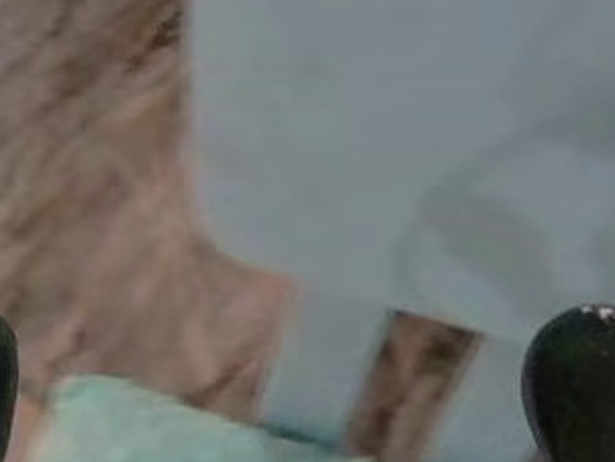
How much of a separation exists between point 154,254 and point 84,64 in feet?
0.989

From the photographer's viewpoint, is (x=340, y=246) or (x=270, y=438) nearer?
(x=340, y=246)

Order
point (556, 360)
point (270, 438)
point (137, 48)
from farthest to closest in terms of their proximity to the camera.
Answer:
1. point (137, 48)
2. point (270, 438)
3. point (556, 360)

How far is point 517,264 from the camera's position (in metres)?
0.315

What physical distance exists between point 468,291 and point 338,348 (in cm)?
7.2

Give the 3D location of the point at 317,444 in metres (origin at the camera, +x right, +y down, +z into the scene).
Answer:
(0.005, 0.103, 0.392)

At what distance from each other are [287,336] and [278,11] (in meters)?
0.163

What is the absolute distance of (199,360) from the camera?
0.820 metres

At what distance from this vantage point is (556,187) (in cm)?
29.0

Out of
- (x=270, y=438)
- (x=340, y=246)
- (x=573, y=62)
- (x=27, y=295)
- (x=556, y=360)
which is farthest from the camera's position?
(x=27, y=295)

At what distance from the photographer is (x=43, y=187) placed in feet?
2.980

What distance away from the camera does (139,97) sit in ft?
3.317

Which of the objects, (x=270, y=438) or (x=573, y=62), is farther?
(x=270, y=438)

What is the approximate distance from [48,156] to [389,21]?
74.8 cm

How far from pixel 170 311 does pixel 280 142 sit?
578mm

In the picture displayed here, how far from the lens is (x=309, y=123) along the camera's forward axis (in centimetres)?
28.8

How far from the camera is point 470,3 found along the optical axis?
0.252 meters

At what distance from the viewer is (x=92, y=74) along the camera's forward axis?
1.022 meters

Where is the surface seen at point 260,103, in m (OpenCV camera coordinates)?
(-0.016, -0.043, 0.285)

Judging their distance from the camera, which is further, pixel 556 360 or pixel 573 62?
pixel 573 62

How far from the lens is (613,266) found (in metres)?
0.309

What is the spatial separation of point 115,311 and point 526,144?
2.052 ft

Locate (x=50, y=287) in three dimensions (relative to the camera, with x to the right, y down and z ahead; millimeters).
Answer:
(-267, 59, 837)
